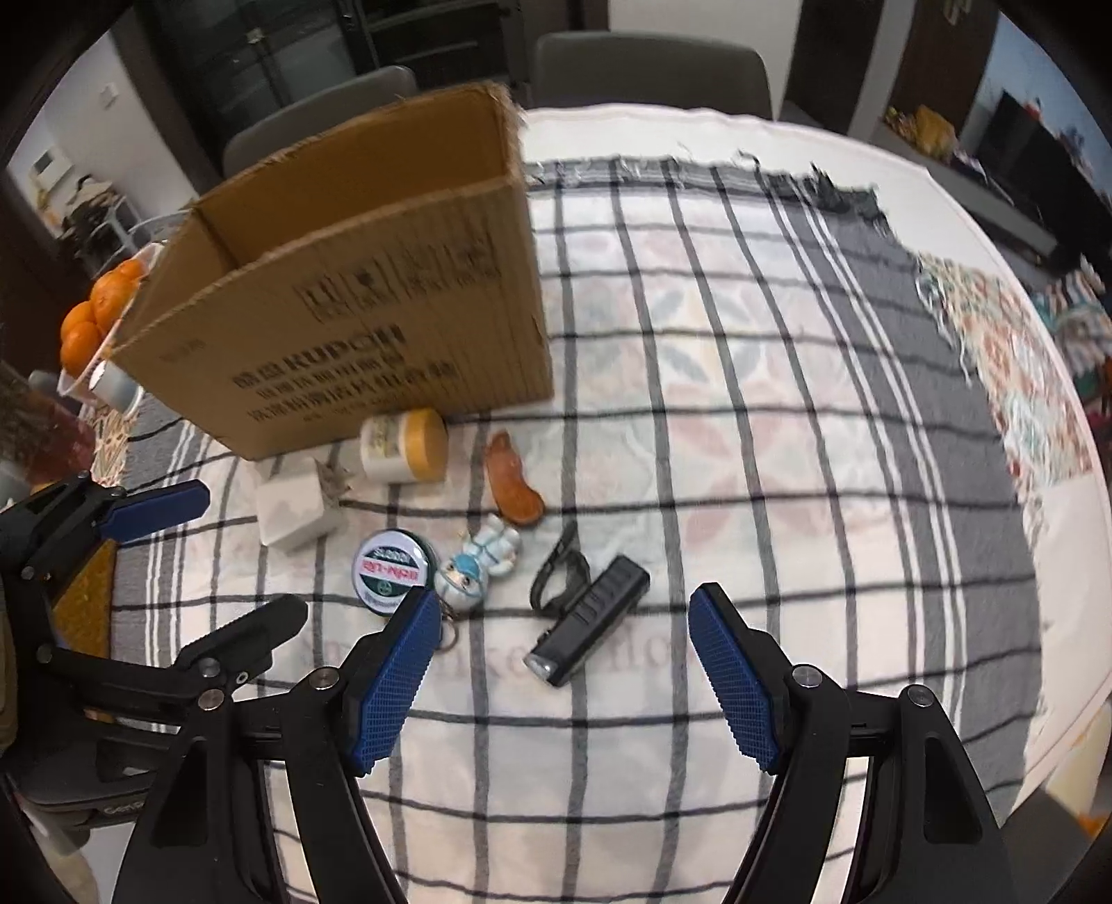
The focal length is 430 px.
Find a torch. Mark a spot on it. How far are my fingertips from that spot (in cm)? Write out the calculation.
Where the fingertips would meet: pixel (566, 597), depth ≈ 12.9 cm
Torch: pixel (591, 619), depth ≈ 18.8 cm
Forward = object depth - fingertip depth = 18.8 - 12.9 = 5.9 cm
Right of the fingertips ≈ 1.2 cm
Down from the fingertips ≈ 2.8 cm
Total distance = √(forward² + right² + down²) = √(5.9² + 1.2² + 2.8²) = 6.6 cm
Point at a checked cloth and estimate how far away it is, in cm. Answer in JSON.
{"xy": [730, 390], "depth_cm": 25.4}
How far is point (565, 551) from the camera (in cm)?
22.1
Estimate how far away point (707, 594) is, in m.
0.102
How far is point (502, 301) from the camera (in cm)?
16.7
